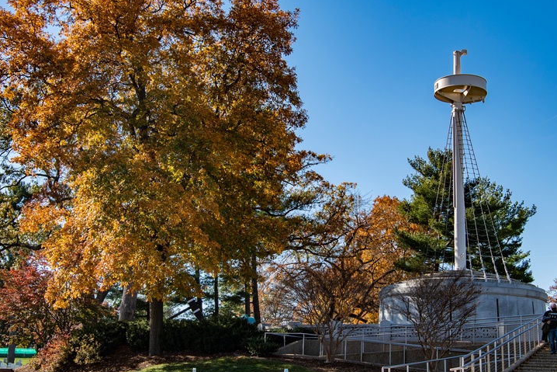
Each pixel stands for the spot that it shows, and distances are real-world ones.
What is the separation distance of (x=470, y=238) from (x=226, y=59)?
20774 mm

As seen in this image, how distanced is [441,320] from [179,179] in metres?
9.29

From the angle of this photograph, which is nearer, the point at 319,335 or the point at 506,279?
the point at 319,335

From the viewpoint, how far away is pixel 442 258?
1350 inches

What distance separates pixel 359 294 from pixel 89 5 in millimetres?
13499

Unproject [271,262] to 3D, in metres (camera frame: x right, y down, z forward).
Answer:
(-0.37, 4.55, 35.14)

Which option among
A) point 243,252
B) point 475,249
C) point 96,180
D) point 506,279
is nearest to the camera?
point 96,180

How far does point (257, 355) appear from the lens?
889 inches

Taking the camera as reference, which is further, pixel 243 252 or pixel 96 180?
pixel 243 252

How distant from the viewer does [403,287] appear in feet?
81.1

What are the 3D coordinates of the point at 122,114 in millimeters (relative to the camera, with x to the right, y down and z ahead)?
(-5054, -2317, 19640)

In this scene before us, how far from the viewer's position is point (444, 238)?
33.5m

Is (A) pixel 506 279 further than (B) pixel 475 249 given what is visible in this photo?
No

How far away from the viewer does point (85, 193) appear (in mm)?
18022

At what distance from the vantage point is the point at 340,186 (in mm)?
31419

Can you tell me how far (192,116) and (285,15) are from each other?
6331 millimetres

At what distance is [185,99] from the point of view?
60.9 ft

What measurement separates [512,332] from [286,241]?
9.85 m

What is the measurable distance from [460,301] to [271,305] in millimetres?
16547

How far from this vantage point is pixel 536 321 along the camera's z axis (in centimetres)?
1990

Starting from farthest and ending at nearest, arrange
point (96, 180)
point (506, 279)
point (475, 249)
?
point (475, 249) → point (506, 279) → point (96, 180)

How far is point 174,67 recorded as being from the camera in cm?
1964

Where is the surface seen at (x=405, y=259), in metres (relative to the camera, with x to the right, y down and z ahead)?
(7.39, 4.25, 34.02)
